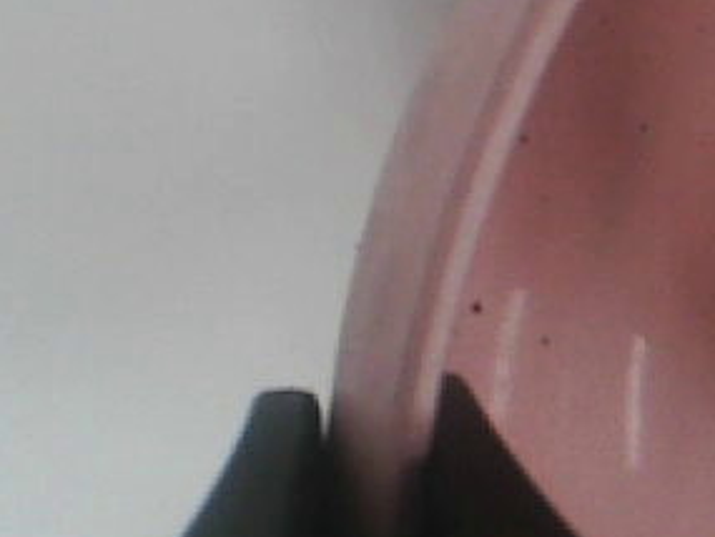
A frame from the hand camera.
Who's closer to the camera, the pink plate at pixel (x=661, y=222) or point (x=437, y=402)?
point (x=437, y=402)
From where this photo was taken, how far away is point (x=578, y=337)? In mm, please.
133
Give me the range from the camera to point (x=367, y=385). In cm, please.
10.1
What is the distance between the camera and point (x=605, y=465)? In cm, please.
13.8
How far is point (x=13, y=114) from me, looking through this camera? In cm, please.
22.7
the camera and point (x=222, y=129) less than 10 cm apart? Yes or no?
no
